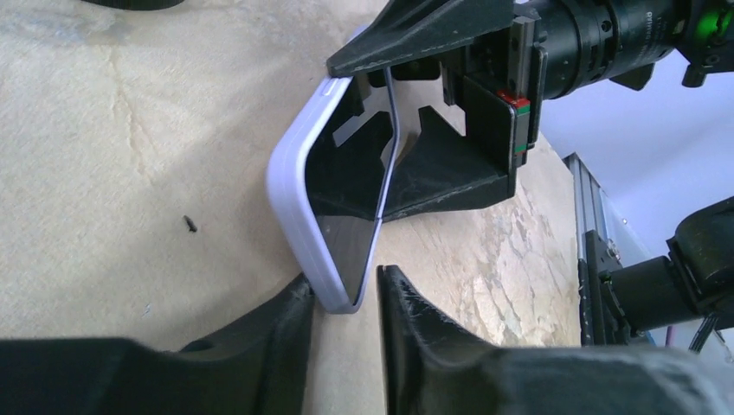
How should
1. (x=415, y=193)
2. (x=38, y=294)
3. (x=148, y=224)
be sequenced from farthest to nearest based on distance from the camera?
(x=415, y=193)
(x=148, y=224)
(x=38, y=294)

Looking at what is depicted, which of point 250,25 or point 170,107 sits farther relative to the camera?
point 250,25

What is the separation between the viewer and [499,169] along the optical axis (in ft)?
0.676

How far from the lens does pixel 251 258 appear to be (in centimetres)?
14.7

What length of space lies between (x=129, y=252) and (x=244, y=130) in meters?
0.077

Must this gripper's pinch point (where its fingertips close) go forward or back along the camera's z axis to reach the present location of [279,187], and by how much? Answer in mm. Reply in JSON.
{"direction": "back", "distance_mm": 43}

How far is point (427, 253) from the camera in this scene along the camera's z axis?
0.742 feet

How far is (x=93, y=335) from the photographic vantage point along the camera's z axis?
0.348 feet

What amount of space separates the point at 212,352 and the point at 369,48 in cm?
12.2

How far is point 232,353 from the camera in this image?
0.220 ft

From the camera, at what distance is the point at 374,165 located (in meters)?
0.205

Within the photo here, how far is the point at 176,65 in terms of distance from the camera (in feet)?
0.539

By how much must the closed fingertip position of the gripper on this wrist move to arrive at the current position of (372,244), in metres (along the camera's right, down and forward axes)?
(0.008, -0.009, 0.031)

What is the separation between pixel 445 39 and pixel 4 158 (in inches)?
6.00

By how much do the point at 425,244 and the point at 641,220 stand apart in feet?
1.865

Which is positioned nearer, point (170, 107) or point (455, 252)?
point (170, 107)

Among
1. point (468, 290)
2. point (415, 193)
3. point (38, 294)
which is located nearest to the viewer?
point (38, 294)

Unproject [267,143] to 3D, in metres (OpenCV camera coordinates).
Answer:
(-0.051, -0.033, 0.180)

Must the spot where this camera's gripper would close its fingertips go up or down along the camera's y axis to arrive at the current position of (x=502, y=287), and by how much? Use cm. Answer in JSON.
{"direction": "down", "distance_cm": 3.0}

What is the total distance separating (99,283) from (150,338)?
0.073ft

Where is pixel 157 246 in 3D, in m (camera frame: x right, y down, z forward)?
(-0.073, 0.012, 0.126)

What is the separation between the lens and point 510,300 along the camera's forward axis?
26.8cm

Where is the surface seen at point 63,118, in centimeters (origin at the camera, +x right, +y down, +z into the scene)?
(-10.4, -3.1, 12.4)

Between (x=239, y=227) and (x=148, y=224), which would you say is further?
(x=239, y=227)

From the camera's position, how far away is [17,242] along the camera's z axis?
0.102 meters

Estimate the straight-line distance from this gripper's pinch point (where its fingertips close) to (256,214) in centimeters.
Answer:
4.9

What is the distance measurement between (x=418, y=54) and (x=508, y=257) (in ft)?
0.656
